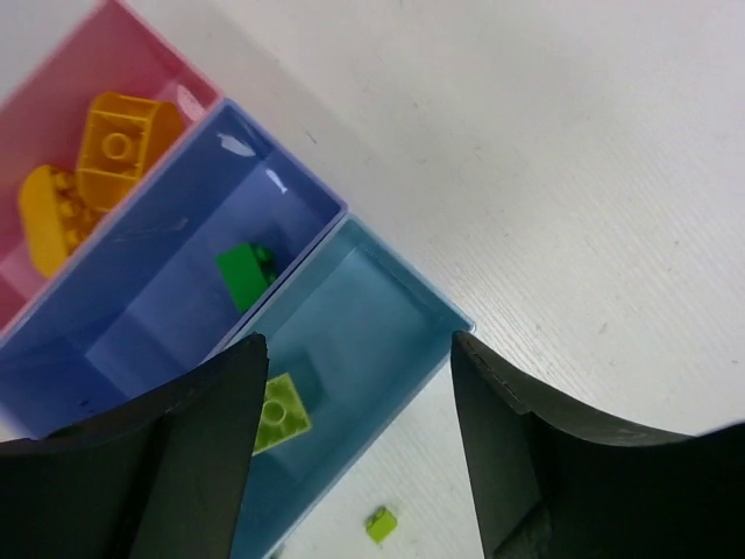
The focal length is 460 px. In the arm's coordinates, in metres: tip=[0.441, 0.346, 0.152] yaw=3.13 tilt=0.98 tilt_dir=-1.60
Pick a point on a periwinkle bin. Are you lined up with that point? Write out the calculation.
Periwinkle bin: at (133, 315)
Where the gripper would land if lowered vertically: (363, 339)
Offset right in the image ≈ -0.134 m
Offset up in the image ≈ 0.015 m
Image right, in the arm's axes = (cos(yaw), sin(yaw)) = (cos(3.13), sin(3.13)) = (-1.000, 0.012)
Image up, in the arm's axes = (-sin(yaw), cos(yaw)) = (-0.012, -1.000)
Move = offset right · image right + offset up · image up = -0.134 · (-1.000, 0.012) + 0.015 · (-0.012, -1.000) = (0.134, -0.017) m
Target = tip + move = (0.441, 0.346) + (0.134, -0.017) = (0.575, 0.329) m
Length of the move = √(0.134² + (-0.017)²) = 0.135 m
Lined up (within 0.02 m)? 0.135 ≥ 0.02, so no
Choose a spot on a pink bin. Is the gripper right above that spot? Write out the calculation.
Pink bin: at (112, 52)
Where the gripper would land if lowered vertically: (363, 339)
Offset right in the image ≈ -0.122 m
Offset up in the image ≈ 0.143 m
Image right, in the arm's axes = (cos(yaw), sin(yaw)) = (cos(3.13), sin(3.13)) = (-1.000, 0.012)
Image up, in the arm's axes = (-sin(yaw), cos(yaw)) = (-0.012, -1.000)
Move = offset right · image right + offset up · image up = -0.122 · (-1.000, 0.012) + 0.143 · (-0.012, -1.000) = (0.120, -0.144) m
Target = tip + move = (0.441, 0.346) + (0.120, -0.144) = (0.561, 0.202) m
Length of the move = √(0.120² + (-0.144)²) = 0.187 m
Lined up (within 0.02 m)? 0.187 ≥ 0.02, so no
